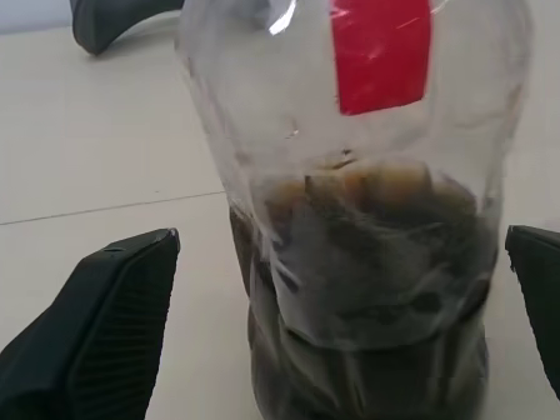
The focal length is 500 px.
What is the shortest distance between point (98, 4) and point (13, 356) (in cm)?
44.8

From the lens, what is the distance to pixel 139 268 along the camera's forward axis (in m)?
0.081

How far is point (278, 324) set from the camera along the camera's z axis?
0.105 m

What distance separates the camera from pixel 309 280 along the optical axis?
0.292 feet

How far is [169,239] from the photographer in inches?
3.91

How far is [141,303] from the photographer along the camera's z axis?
8.2cm

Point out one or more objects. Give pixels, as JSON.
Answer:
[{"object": "bottle", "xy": [360, 210]}, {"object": "drink", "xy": [369, 360]}]

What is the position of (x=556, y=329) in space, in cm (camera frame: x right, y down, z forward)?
(4.7, 2.0, 8.2)

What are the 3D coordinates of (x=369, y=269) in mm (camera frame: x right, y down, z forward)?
(15, 10, 85)

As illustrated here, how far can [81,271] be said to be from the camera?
0.076m

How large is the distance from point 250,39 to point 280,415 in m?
0.091

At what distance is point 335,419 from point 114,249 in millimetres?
62

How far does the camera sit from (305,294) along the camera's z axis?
3.59 inches

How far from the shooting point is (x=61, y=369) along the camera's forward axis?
59 millimetres
